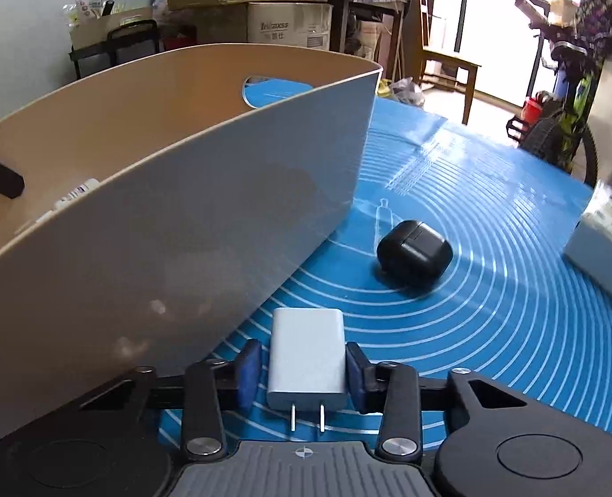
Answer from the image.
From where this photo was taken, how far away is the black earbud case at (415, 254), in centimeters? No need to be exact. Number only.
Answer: 19
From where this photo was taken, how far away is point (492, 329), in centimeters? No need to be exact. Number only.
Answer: 18
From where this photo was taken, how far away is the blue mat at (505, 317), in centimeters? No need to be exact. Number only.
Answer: 18
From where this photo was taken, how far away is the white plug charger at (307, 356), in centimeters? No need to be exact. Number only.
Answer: 12
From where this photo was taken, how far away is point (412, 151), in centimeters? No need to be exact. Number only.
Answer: 36
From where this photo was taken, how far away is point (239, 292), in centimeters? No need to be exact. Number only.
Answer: 15
